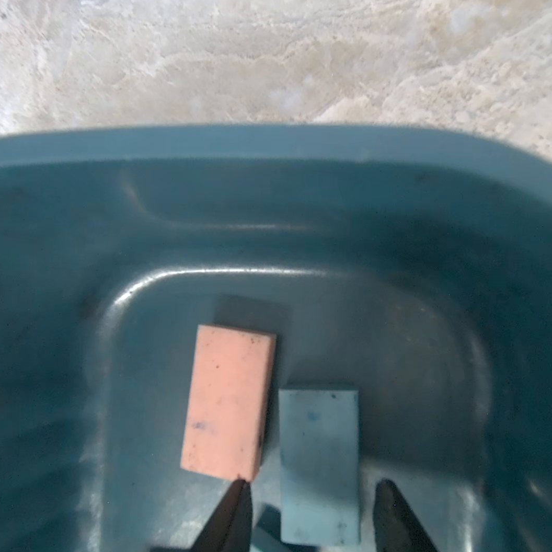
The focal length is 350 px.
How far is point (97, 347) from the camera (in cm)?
12.5
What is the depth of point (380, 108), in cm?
12.1
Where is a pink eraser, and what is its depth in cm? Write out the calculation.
Position in the image: (229, 402)
Edges: (189, 398), (266, 408)
Size in pixels = sqrt((266 - 189)^2 + (408 - 398)^2) = 78 px
True size: about 2.5 cm
Distance from the camera = focal length * true size / size in pixels = 350 * 2.5 / 78 = 11.2 cm
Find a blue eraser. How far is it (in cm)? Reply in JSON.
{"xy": [318, 462], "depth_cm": 10.9}
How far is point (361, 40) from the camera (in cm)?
12.2
